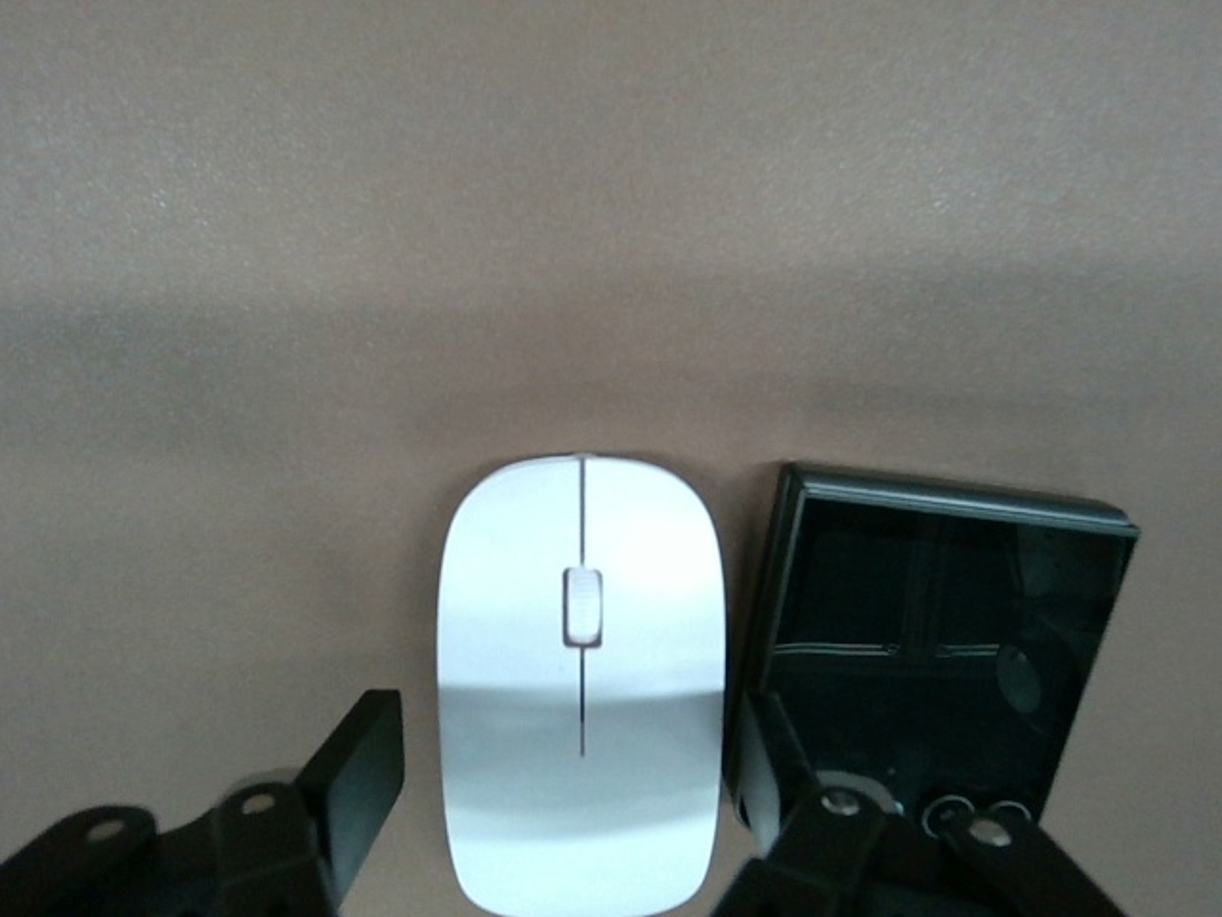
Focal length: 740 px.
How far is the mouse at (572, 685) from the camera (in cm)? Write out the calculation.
Physical size ≈ 5.5 cm
Opposite edges: (438, 685), (724, 685)
Size in the image = 724 - 438 = 286 px
Distance = focal length * physical size / size in the image = 740 * 5.5 / 286 = 14.2 cm
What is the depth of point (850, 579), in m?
0.150
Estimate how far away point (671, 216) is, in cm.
14.4
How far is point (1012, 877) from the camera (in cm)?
9.4
